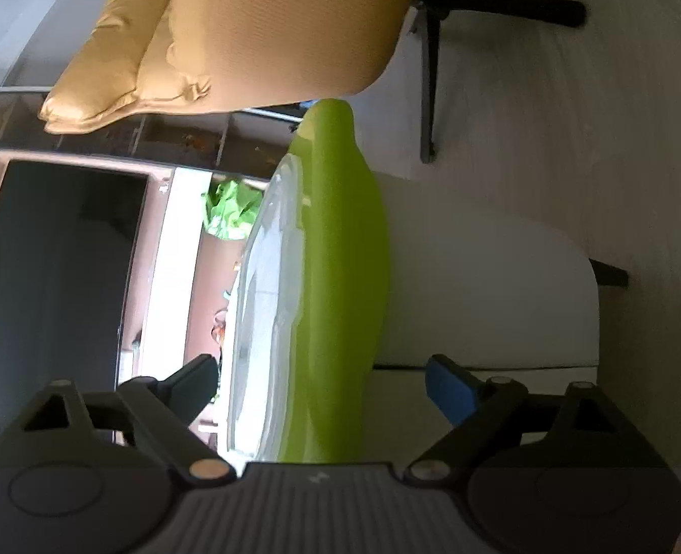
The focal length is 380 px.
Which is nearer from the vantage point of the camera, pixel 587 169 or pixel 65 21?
pixel 587 169

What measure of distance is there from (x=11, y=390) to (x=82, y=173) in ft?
3.765

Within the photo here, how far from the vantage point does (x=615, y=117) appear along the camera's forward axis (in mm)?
398

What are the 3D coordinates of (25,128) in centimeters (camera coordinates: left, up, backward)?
(167.8, 80.2, -135.7)

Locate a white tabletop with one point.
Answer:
(484,284)

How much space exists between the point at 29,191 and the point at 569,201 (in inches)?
80.56

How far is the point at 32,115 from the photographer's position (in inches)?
54.56

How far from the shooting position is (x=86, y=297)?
1392 millimetres

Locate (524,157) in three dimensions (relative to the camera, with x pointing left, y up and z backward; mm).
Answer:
(-336, 215, -600)

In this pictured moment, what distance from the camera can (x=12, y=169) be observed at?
126.6 cm

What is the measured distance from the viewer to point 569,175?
0.499 metres

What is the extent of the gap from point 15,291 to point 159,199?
2.900 feet

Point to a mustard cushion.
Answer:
[278,21]

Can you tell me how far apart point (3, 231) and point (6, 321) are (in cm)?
44.3

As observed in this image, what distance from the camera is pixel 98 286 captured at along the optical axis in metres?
1.409

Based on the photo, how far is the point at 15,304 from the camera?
4.228 ft

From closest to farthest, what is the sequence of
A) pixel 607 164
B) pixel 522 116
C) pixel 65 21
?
1. pixel 607 164
2. pixel 522 116
3. pixel 65 21

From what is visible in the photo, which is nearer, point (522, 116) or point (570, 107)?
point (570, 107)

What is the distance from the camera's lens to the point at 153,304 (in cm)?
147.2
